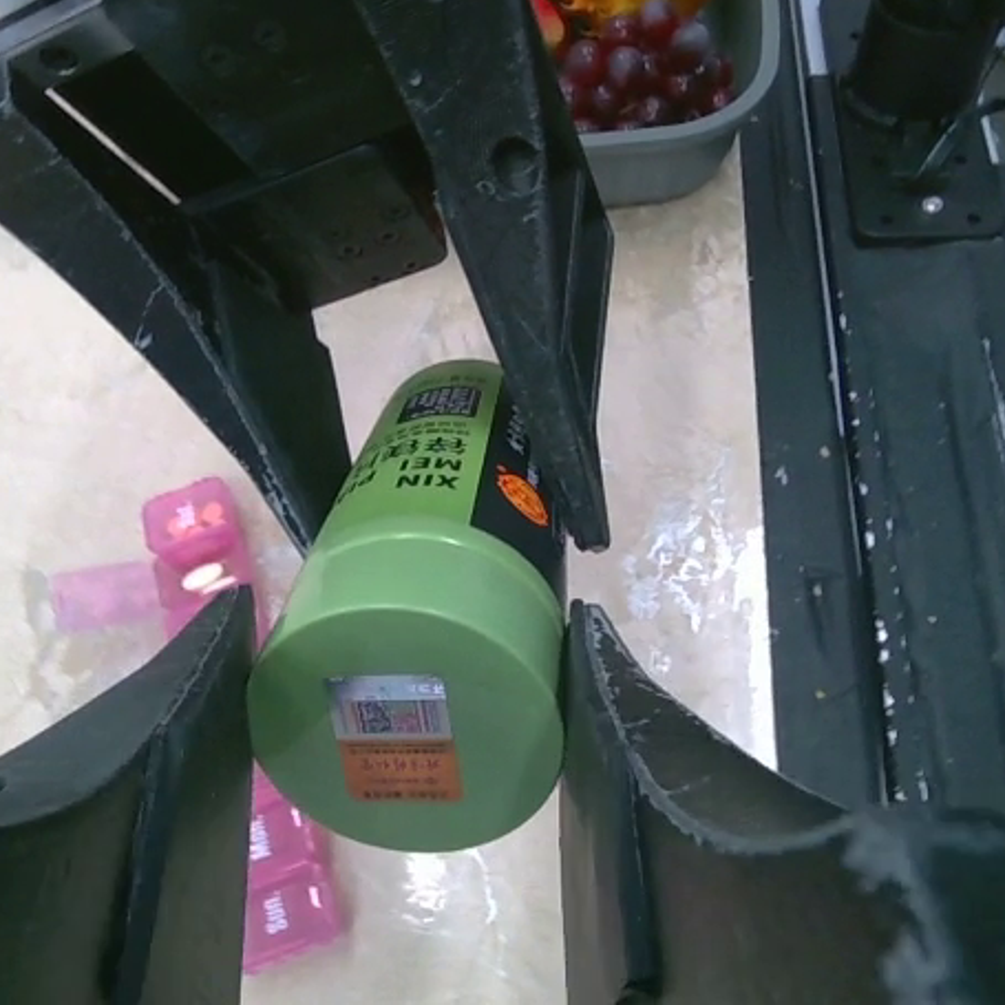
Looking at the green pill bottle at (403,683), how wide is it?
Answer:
roughly 4cm
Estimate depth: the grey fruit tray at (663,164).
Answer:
42cm from the camera.
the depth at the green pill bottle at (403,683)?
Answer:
Maybe 12cm.
